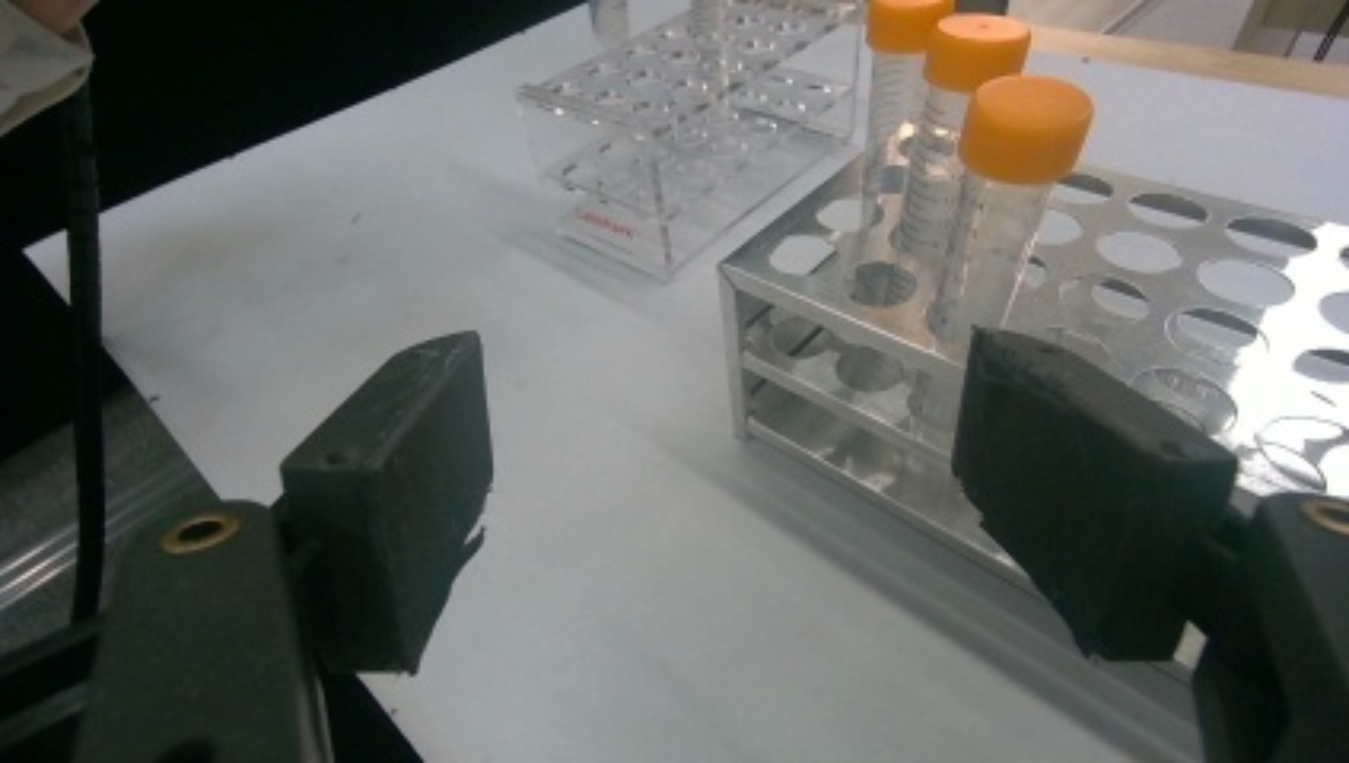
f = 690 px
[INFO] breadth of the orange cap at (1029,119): 0.8in
